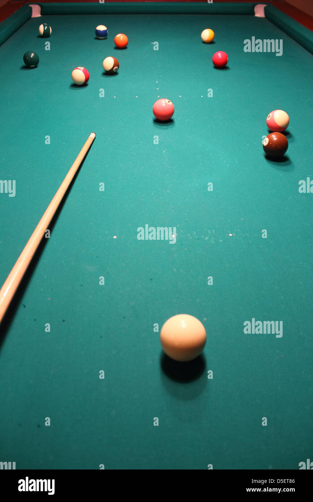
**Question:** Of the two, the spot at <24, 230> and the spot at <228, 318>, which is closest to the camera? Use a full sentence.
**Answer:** Depth-wise, of the spot at <24, 230> and the spot at <228, 318>, the nearer is the spot at <228, 318>.

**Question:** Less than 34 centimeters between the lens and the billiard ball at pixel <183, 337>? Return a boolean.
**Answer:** false

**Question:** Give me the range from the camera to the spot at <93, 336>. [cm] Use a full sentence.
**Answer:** The spot at <93, 336> lies at roughly 66.0 centimeters from the camera.

